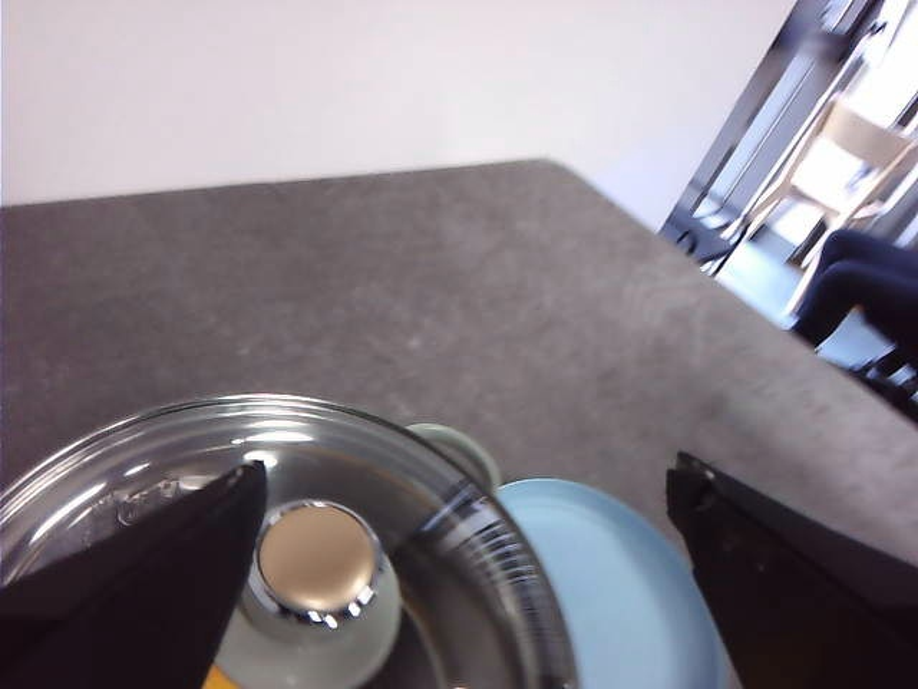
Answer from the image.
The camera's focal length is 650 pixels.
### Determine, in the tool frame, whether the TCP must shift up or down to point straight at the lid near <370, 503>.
down

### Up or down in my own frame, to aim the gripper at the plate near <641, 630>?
down

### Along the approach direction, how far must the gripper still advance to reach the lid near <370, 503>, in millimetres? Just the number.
165

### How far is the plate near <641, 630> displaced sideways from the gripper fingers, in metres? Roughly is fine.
right by 0.12

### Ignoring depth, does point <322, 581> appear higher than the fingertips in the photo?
no

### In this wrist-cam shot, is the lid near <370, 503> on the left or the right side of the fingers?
left

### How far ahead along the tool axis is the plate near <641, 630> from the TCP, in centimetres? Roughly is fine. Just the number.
25

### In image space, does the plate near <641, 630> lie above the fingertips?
no

